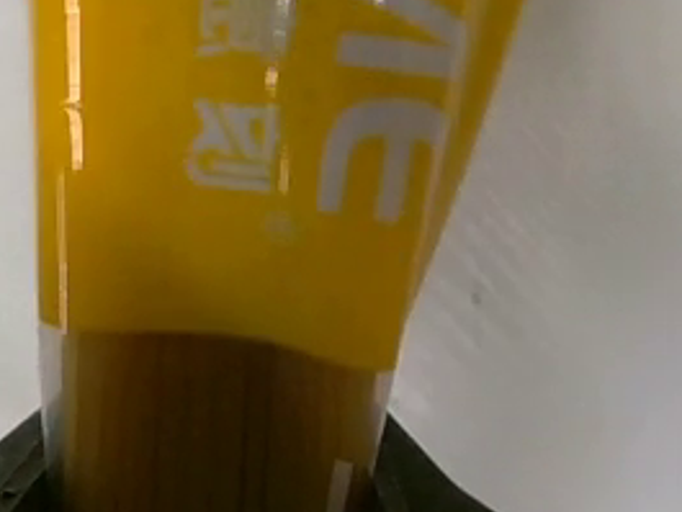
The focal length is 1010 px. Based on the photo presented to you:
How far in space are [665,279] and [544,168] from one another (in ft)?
0.117

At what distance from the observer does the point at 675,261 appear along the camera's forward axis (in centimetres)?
20.1

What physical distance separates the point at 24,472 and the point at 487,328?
118 millimetres

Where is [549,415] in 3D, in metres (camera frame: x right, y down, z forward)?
(0.044, 0.034, 0.218)

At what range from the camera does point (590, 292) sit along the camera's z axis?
20.3 cm

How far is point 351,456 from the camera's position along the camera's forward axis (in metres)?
0.121

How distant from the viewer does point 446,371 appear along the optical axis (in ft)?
0.692

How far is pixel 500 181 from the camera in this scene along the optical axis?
0.625 ft

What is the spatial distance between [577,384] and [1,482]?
0.462 feet

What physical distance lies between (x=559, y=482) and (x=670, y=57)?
0.319 ft

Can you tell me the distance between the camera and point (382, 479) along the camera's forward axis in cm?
10.8

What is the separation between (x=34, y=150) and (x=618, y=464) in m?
0.141

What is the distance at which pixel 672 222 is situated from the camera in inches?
7.76

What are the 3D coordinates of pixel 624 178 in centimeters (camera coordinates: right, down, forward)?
(5.2, -1.4, 19.2)

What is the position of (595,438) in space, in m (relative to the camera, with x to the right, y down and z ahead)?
(0.055, 0.040, 0.222)

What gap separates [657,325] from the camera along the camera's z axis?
0.683 feet

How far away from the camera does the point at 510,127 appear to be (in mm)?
186
